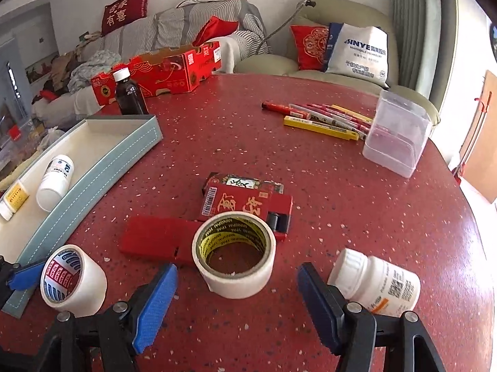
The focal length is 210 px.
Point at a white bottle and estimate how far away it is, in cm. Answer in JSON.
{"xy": [387, 289], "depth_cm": 8.8}
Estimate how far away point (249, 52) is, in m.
0.938
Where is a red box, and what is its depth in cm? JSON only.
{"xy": [175, 71], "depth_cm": 34.8}
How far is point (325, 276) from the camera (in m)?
0.129
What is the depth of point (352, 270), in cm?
10.0
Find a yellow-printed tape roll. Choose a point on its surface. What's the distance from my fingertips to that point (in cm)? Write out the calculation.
Where the fingertips would meet: pixel (238, 268), depth ≈ 12.9 cm
Yellow-printed tape roll: pixel (226, 228), depth ≈ 13.7 cm
Ahead = object depth − fingertip depth = 13.7 − 12.9 = 0.8 cm
Right of the fingertips ≈ -0.8 cm
Down from the fingertips ≈ -2.5 cm
Distance = √(ahead² + right² + down²) = √(0.8² + (-0.8)² + (-2.5)²) = 2.7 cm
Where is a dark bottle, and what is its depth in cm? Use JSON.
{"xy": [129, 97], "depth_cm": 25.1}
